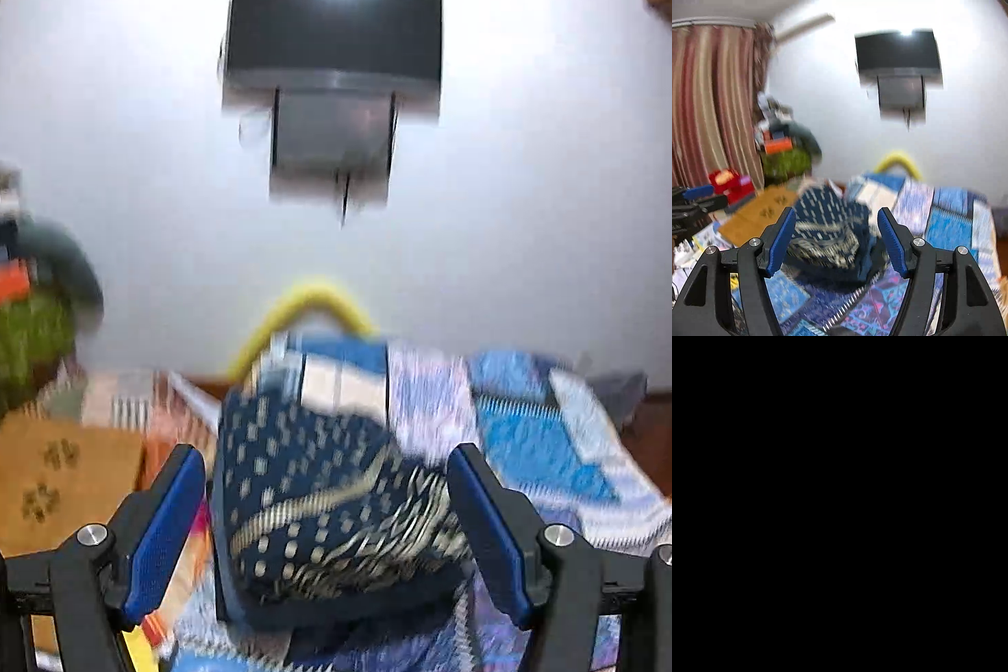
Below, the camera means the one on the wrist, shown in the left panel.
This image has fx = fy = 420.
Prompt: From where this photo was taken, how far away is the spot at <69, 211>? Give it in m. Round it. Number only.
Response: 1.3

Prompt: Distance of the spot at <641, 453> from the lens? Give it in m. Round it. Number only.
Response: 1.4

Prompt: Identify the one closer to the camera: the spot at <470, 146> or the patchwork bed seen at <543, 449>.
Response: patchwork bed seen at <543, 449>

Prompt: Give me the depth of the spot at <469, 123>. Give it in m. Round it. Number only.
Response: 1.3

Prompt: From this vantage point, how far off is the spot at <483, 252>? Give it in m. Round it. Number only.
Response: 1.5

